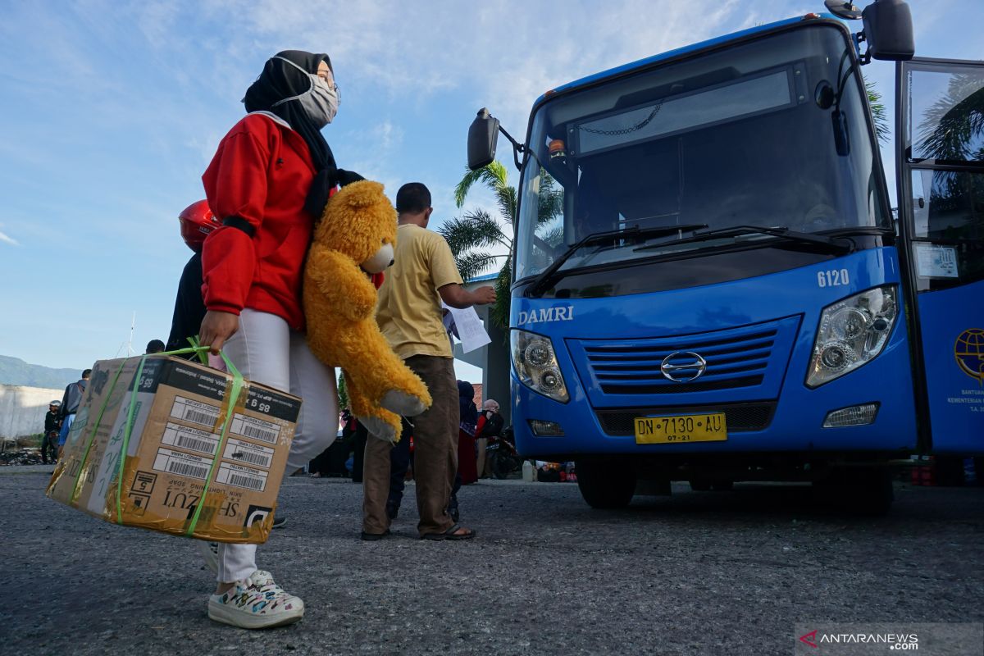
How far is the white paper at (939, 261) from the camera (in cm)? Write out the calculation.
Opposite edges: (916, 260), (957, 260)
Actual size ≈ 23.2 cm
Size in pixels = 957 - 916 = 41 px
Focal length ≈ 730 px
Depth = focal length × actual size / size in pixels = 730 × 23.2 / 41 = 413.1 cm
